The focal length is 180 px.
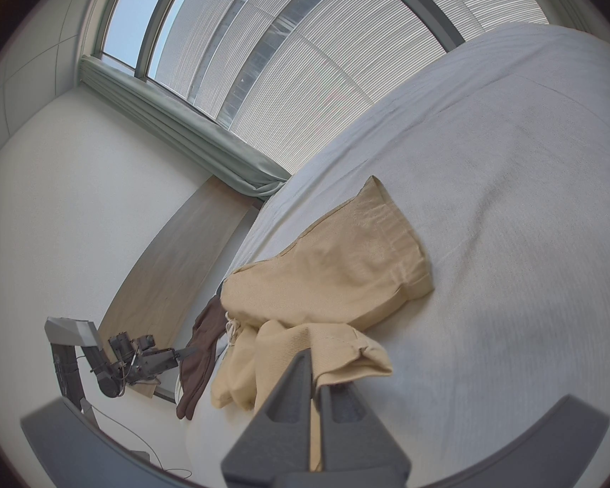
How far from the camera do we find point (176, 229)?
1.016m

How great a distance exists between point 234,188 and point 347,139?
95.7cm

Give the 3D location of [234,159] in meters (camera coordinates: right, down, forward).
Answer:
(-0.503, -0.600, 1.199)

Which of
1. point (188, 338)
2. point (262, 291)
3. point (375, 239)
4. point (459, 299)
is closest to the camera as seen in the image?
point (459, 299)

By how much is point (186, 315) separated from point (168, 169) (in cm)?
104.3

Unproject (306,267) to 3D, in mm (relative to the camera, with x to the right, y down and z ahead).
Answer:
(1, 37, 288)

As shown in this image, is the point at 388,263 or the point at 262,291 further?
the point at 262,291

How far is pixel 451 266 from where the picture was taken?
0.392 feet

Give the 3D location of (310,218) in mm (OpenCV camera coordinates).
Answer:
(13, -63, 444)

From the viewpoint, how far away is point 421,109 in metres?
0.314

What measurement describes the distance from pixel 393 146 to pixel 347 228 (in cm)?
22.2

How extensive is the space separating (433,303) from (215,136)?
56.16 inches

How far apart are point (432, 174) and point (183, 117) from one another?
147.4cm

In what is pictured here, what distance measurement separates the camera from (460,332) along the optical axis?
88 millimetres

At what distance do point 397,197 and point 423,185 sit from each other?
1.48 inches

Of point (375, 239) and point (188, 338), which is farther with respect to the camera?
point (188, 338)

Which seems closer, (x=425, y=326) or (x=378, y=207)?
(x=425, y=326)

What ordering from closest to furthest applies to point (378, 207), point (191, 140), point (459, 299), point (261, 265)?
point (459, 299) → point (378, 207) → point (261, 265) → point (191, 140)

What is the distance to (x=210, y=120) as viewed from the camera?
112.2 cm

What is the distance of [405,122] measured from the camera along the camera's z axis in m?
0.338

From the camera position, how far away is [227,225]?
48.27 inches

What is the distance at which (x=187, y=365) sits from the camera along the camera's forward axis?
0.475m

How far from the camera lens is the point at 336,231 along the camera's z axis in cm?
27.5
